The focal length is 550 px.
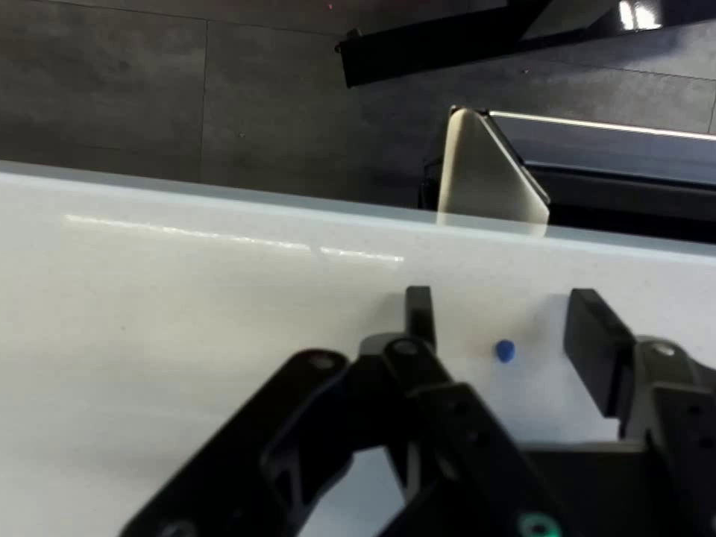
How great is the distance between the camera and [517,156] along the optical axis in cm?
21.1

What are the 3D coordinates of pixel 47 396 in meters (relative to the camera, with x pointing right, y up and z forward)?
(-0.101, -0.042, 0.186)

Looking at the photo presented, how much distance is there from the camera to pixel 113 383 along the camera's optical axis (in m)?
0.183

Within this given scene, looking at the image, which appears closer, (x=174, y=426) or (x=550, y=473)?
(x=550, y=473)

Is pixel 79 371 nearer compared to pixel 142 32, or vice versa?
pixel 79 371

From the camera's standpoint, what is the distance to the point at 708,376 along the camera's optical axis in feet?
0.386

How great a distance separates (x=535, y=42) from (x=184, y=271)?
0.835 metres

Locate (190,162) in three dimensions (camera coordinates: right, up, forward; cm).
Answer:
(-29.6, 19.0, 100.2)

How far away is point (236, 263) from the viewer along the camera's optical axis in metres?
0.172

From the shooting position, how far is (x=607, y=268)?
0.540 feet

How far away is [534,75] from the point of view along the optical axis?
3.036ft

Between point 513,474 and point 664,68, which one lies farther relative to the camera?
point 664,68

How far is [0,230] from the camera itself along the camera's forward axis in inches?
6.99

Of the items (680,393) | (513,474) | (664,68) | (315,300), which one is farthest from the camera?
(664,68)

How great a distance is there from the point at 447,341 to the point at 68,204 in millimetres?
124

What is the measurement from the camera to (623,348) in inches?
4.91

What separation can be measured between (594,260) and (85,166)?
1.050 metres

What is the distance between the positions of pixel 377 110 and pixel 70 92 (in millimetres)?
546

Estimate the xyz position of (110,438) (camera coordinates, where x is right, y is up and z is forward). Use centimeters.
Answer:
(-8.1, -5.6, 18.7)

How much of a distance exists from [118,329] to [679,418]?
0.158m

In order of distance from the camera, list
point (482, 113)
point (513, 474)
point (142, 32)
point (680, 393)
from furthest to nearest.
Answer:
point (142, 32), point (482, 113), point (680, 393), point (513, 474)

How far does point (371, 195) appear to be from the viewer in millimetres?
975

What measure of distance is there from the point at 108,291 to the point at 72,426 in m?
0.049
